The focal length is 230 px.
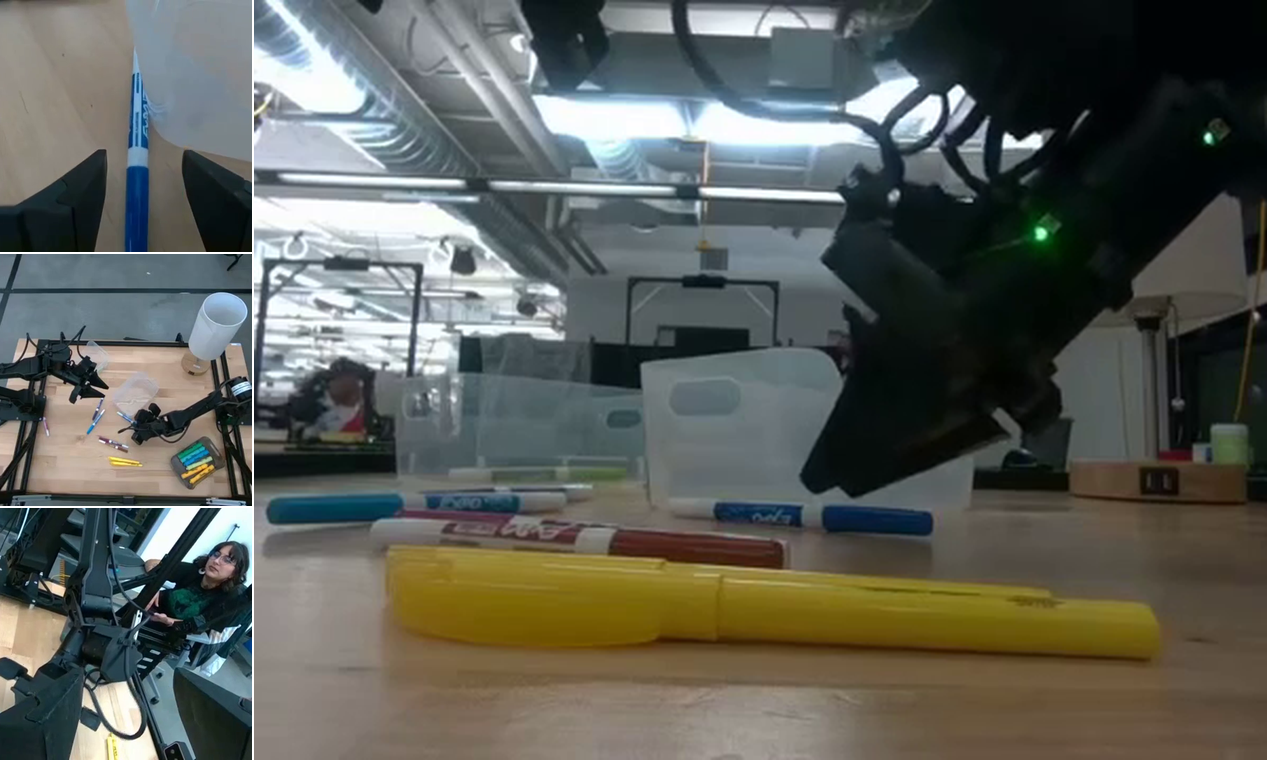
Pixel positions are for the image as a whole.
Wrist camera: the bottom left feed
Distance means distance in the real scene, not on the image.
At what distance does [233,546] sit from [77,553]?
0.773 m

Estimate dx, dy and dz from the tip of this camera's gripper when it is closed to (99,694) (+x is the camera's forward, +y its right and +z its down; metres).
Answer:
(0.425, -0.063, 0.124)

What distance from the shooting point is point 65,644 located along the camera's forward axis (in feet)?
1.131

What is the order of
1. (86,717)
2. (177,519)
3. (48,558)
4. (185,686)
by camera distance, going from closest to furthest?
(185,686) → (86,717) → (48,558) → (177,519)

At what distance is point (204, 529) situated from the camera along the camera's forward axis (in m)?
0.613

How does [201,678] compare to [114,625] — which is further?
[114,625]

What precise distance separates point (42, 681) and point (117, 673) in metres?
0.106

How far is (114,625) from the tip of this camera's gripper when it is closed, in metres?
0.241

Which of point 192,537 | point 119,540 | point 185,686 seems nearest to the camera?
point 185,686

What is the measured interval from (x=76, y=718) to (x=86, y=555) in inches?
12.19

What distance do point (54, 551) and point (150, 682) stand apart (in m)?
1.726

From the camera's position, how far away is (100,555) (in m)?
0.359

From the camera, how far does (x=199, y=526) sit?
1.982 ft

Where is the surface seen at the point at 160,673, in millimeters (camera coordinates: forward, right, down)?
(2346, 343, 402)

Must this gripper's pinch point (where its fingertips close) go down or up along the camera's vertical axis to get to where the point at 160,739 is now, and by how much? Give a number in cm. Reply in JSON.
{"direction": "down", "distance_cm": 22.6}

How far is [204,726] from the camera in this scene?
7.6 cm

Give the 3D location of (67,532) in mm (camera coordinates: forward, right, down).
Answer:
(1091, -290, -498)

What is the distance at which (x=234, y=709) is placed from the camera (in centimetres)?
6.7

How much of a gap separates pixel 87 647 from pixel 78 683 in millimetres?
241

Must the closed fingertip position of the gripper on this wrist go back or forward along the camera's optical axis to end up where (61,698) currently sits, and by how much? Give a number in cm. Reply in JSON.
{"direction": "back", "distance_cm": 3.9}

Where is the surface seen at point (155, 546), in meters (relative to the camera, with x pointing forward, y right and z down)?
(3.426, 0.428, -1.294)

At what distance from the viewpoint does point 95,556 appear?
35.4cm

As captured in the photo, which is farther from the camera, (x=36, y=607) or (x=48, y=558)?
(x=36, y=607)

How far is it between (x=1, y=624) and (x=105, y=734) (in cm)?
34.8

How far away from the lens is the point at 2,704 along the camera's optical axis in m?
0.377

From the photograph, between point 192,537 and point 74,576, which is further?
point 192,537

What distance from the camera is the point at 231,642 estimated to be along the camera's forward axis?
5.161 feet
